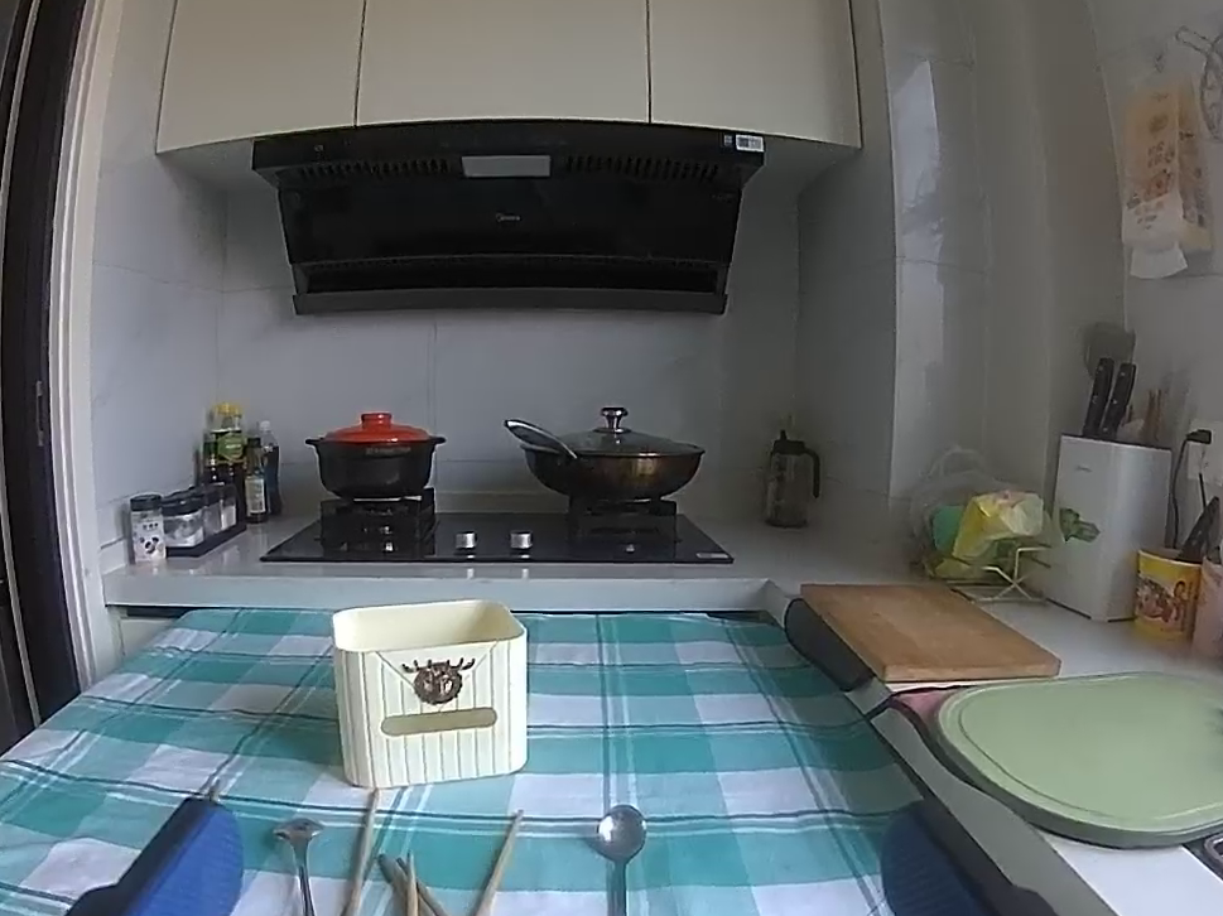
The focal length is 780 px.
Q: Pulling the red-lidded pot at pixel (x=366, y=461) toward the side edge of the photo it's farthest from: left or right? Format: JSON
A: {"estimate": "right"}
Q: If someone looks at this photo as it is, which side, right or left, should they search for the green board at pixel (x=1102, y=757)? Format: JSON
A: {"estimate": "right"}
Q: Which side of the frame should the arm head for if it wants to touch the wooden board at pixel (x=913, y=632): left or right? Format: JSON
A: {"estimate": "right"}
